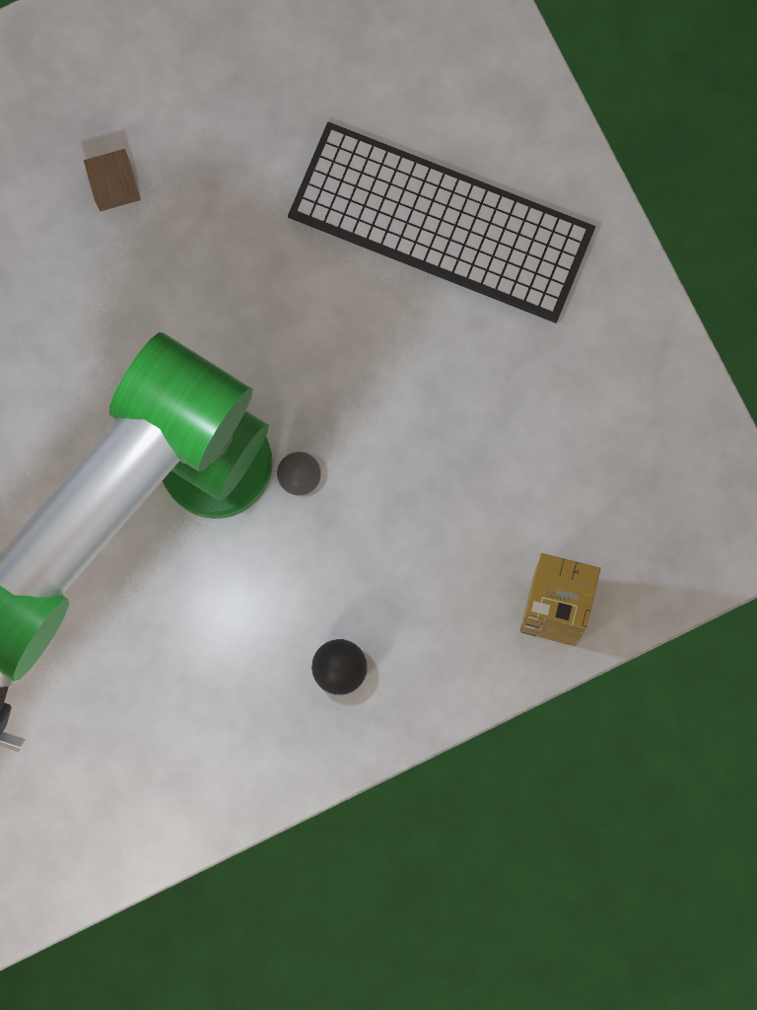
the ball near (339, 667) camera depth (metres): 2.97
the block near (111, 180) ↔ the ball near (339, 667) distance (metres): 0.66
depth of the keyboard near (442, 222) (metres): 3.10
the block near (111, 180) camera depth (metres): 3.08
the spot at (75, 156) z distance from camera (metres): 3.14
